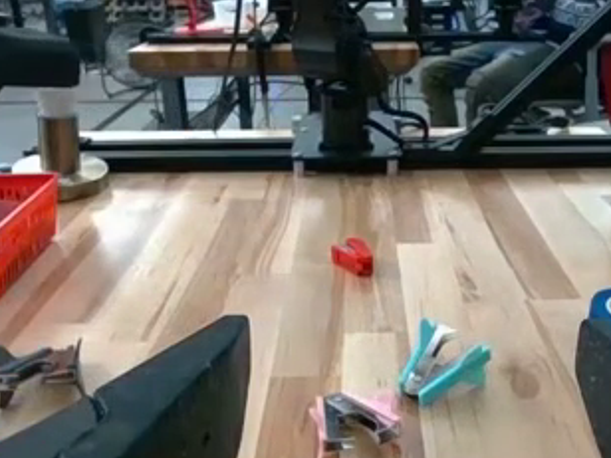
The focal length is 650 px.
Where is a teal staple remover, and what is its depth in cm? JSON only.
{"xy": [431, 373], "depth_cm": 38.9}
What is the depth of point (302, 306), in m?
0.474
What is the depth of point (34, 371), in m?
0.377
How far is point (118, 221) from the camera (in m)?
0.622
